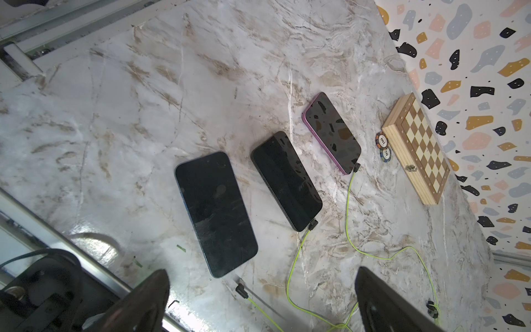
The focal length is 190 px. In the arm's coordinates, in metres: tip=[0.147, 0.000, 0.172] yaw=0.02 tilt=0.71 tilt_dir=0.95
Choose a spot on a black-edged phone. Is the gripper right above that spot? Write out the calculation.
Black-edged phone: at (285, 181)
Where the gripper would land: (205, 225)
Error right in the picture ≈ 0.121 m
Error up in the picture ≈ 0.054 m
Picture right, in the arm's axes = (cos(yaw), sin(yaw)) = (cos(0.02), sin(0.02)) = (1.000, 0.020)
Picture up, in the arm's axes = (-sin(yaw), cos(yaw)) = (-0.020, 1.000)
Move = error right · picture right + error up · picture up = 0.121 · (1.000, 0.020) + 0.054 · (-0.020, 1.000) = (0.120, 0.056) m
Goal = tip + move = (0.147, 0.000) + (0.120, 0.056) = (0.267, 0.056) m
Distance to move = √(0.120² + 0.056²) = 0.132 m
Lined up (within 0.02 m)? 0.132 ≥ 0.02, so no
